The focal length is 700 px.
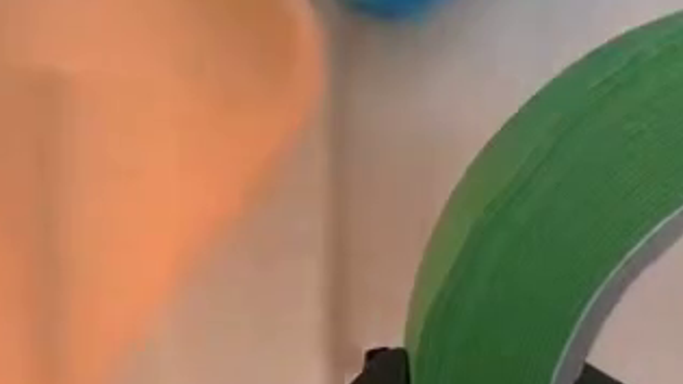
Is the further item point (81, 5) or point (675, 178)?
point (81, 5)

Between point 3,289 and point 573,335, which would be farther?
point 3,289

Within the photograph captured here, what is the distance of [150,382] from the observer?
0.634 feet

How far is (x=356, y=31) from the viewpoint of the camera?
0.19 meters

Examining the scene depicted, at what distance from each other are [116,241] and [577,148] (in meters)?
0.14

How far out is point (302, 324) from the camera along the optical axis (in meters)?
0.19

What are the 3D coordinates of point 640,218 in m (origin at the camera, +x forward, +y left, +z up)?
(0.084, -0.037, -0.003)

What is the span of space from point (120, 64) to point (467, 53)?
0.09 meters

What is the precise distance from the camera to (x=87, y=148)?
19.4 centimetres

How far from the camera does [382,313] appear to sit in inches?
7.49

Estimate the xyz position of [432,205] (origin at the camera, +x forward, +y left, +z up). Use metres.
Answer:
(0.191, -0.025, -0.004)

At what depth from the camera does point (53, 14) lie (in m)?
0.19

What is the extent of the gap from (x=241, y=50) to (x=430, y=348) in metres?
0.12

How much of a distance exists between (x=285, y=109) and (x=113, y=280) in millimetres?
65

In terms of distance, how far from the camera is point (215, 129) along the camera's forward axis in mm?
193

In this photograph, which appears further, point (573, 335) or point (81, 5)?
point (81, 5)

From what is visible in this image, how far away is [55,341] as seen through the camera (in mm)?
193

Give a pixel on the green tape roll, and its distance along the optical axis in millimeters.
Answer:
(675, 155), 82 millimeters
